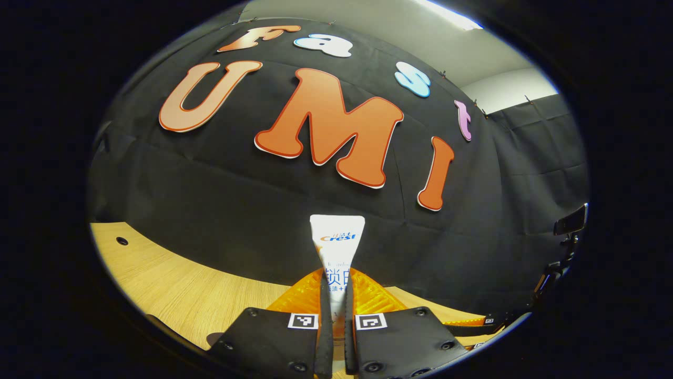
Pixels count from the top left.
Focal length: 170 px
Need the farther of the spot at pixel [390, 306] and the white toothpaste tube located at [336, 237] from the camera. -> the white toothpaste tube located at [336, 237]
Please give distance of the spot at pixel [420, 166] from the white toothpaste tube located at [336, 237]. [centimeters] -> 54.2 cm
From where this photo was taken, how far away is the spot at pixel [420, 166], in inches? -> 21.5 in
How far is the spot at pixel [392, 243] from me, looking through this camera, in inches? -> 21.5 in
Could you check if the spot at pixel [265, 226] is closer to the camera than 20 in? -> yes
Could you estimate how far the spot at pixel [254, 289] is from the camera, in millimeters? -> 373 mm
